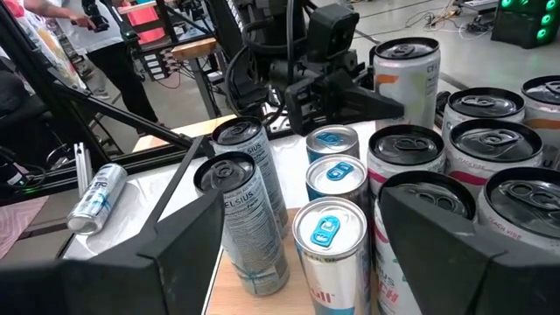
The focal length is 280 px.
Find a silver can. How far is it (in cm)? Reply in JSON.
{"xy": [86, 219], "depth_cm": 48.8}
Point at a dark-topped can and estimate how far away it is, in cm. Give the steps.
Position in the image: (405, 149)
Opposite edges: (368, 165), (441, 140)
Size in pixels = sqrt((441 - 368)^2 + (165 - 140)^2) = 77 px
True size: about 5.8 cm
Depth = focal length * true size / size in pixels = 280 * 5.8 / 77 = 21.1 cm
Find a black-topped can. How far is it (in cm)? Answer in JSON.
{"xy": [494, 145], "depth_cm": 19.9}
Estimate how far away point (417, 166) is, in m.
0.205
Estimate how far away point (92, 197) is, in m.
0.527
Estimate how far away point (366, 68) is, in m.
0.342
